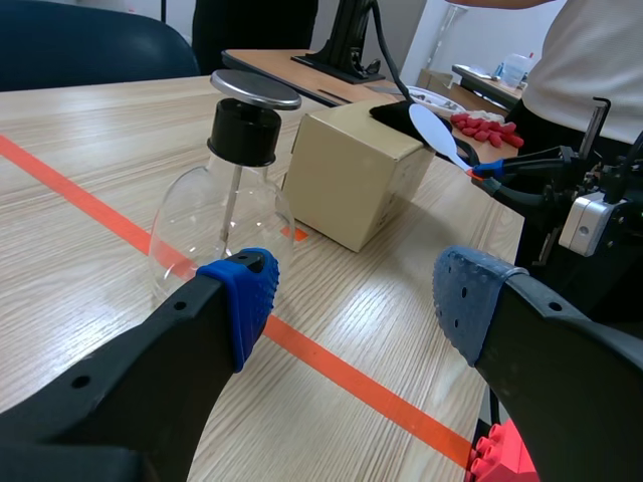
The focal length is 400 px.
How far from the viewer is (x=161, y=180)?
396mm

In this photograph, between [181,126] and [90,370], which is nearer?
[90,370]

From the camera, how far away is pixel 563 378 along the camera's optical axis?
0.084m

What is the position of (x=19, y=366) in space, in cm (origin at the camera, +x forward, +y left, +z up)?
(21.2, 16.6, -6.4)

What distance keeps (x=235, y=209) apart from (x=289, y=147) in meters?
0.341

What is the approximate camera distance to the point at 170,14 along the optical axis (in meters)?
2.014

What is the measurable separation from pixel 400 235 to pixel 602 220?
19.8 cm

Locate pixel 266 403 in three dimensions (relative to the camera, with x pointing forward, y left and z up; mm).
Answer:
(236, 35, -93)

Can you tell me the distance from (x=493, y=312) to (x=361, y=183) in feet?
0.851

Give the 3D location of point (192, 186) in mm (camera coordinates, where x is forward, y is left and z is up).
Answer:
(236, 79, 38)

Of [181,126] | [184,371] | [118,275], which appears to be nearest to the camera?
[184,371]

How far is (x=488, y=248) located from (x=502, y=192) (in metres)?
0.108

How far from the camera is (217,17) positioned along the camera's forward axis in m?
1.127

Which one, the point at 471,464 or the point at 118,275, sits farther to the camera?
the point at 118,275

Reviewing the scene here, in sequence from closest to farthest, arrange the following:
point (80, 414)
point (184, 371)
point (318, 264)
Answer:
1. point (80, 414)
2. point (184, 371)
3. point (318, 264)

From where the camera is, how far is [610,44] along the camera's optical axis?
2.249 feet

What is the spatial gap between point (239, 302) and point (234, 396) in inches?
5.75

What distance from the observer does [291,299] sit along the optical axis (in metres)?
0.313

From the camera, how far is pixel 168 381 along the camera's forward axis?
84mm

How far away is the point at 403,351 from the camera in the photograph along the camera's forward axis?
0.301 m

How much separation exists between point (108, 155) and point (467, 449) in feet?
1.371

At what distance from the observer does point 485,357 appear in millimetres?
112

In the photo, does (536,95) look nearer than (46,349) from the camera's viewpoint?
No
